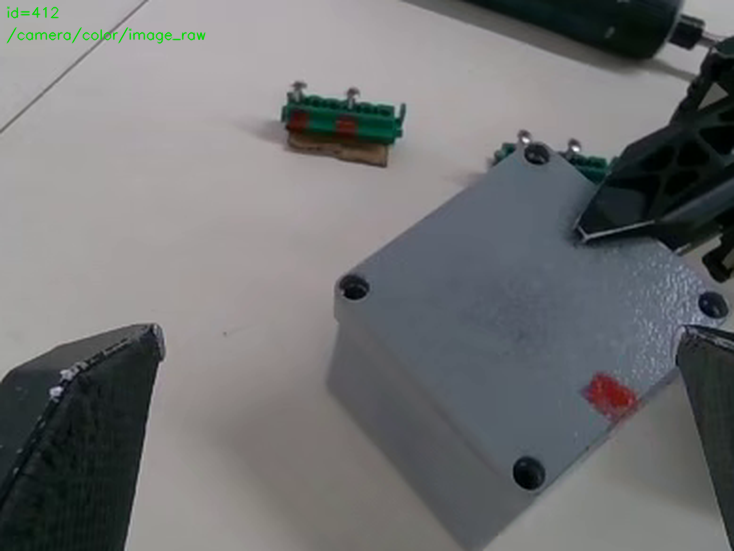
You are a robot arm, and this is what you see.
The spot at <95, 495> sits 7.6 cm from the camera.
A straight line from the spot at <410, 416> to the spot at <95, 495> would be 12.3 cm long.
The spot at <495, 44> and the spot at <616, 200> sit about 19.2 cm from each other.
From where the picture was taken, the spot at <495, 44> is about 37.2 cm away.
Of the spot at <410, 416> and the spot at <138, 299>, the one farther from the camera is the spot at <138, 299>.
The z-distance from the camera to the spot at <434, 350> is 18.3 cm.
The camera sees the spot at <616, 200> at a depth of 20.5 cm.
